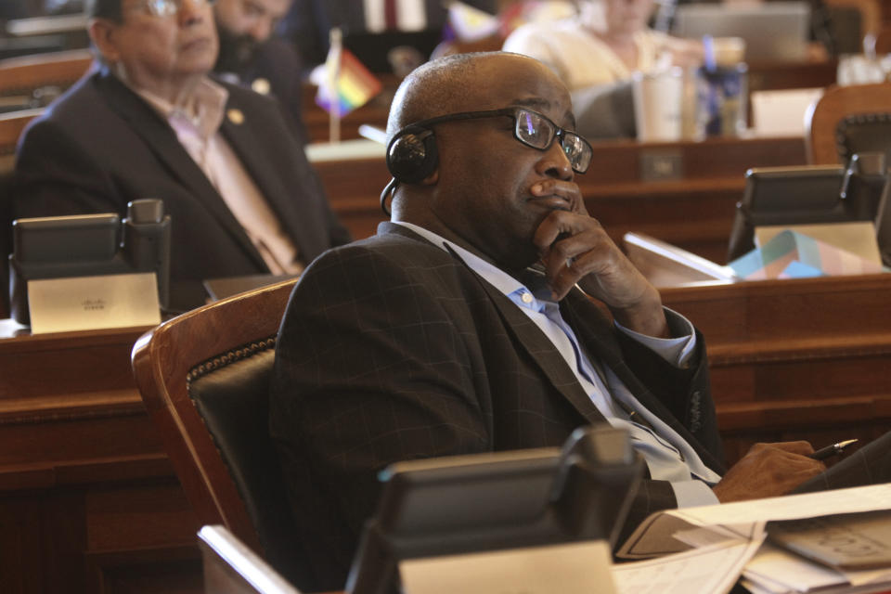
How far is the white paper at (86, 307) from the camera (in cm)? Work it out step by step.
Opposite edges: (28, 307), (159, 298)
Physical size ≈ 18.1 cm
Size in the image = √((159 - 28)² + (307 - 298)²) = 131 px
Focal length ≈ 5150 px
Distance = focal length × physical size / size in the image = 5150 × 18.1 / 131 = 711.6 cm
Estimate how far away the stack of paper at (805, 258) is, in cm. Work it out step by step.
Opposite edges: (732, 273), (880, 265)
Physical size ≈ 21.0 cm
Size in the image = √((880 - 732)² + (273 - 265)²) = 148 px
Distance = focal length × physical size / size in the image = 5150 × 21.0 / 148 = 730.7 cm
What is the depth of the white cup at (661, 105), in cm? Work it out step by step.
Opposite edges: (658, 70), (658, 142)
Physical size ≈ 12.9 cm
Size in the image = 142 - 70 = 72 px
Distance = focal length × physical size / size in the image = 5150 × 12.9 / 72 = 922.7 cm
